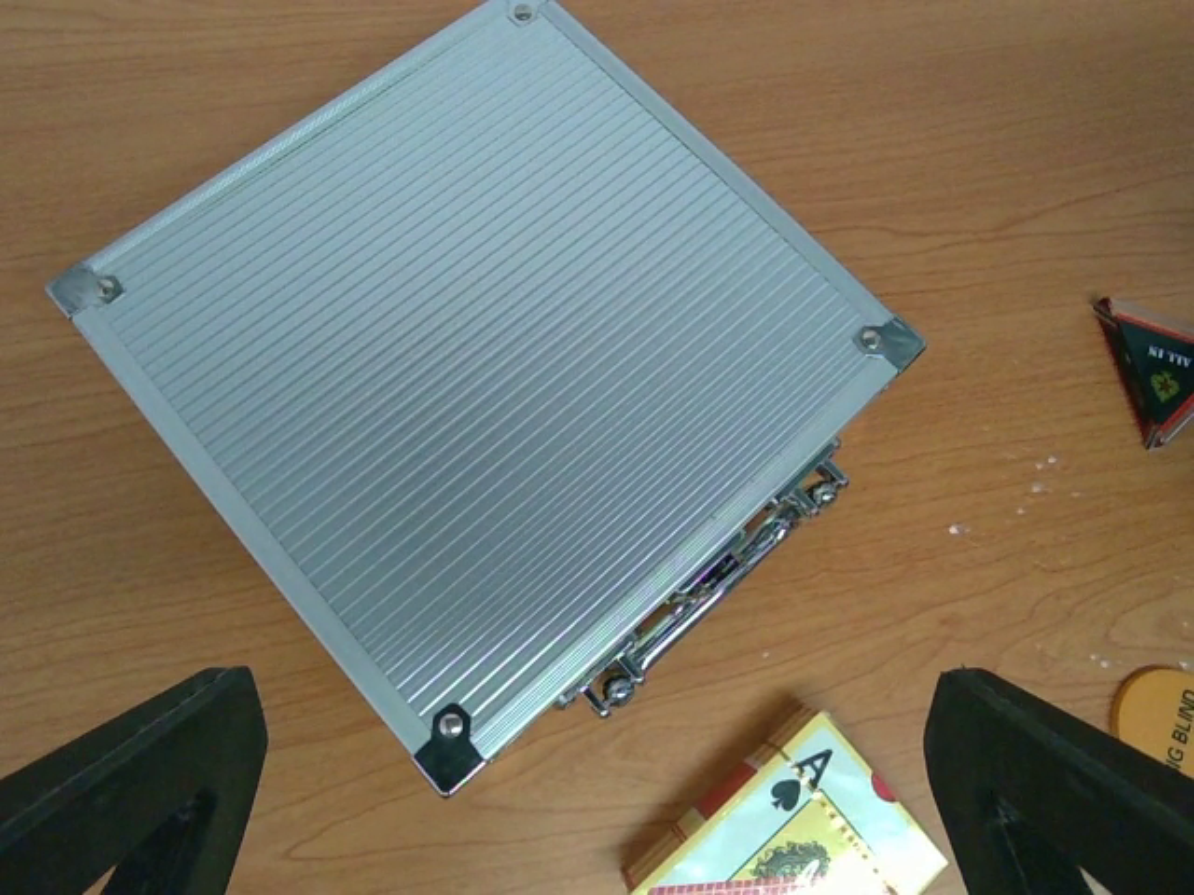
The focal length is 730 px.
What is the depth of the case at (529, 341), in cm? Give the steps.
True size ≈ 19.9 cm
Endpoints: (256, 557), (743, 174)
Size in pixels = √((743 - 256)² + (557 - 174)²) = 620 px
Depth = focal length × true size / size in pixels = 730 × 19.9 / 620 = 23.4 cm
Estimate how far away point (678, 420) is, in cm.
22.7
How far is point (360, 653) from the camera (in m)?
0.20
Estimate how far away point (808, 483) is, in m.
0.25
